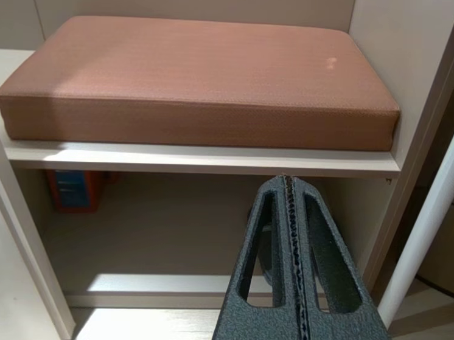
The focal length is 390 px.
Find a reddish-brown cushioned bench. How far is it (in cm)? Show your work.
Location: (199, 82)
Opposite edges: (10, 76), (387, 88)
Span in the image = sqrt((387 - 10)^2 + (88 - 76)^2) = 377 px
True span: about 66.9 cm
Distance = focal length * true span / span in the image = 390 * 66.9 / 377 = 69.2 cm
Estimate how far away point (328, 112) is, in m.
0.67
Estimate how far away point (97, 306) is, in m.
0.93
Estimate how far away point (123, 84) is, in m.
0.66
